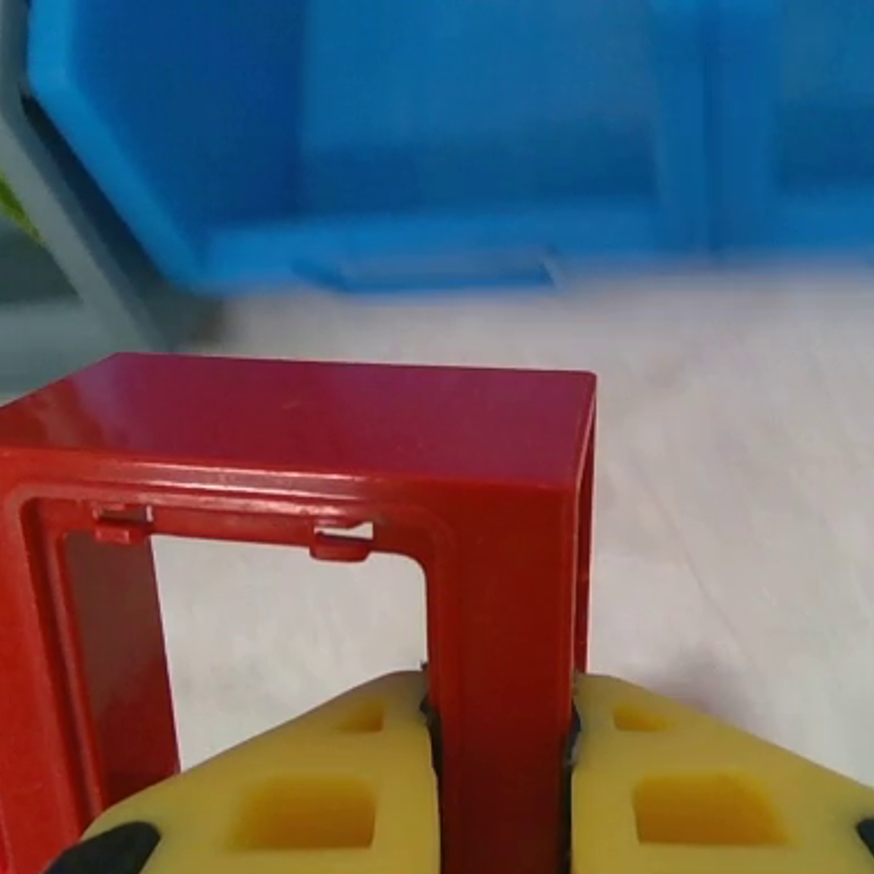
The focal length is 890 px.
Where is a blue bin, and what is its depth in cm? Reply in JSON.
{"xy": [335, 66], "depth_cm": 30.4}
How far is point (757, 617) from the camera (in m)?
0.258
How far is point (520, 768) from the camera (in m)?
0.077
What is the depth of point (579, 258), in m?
0.228
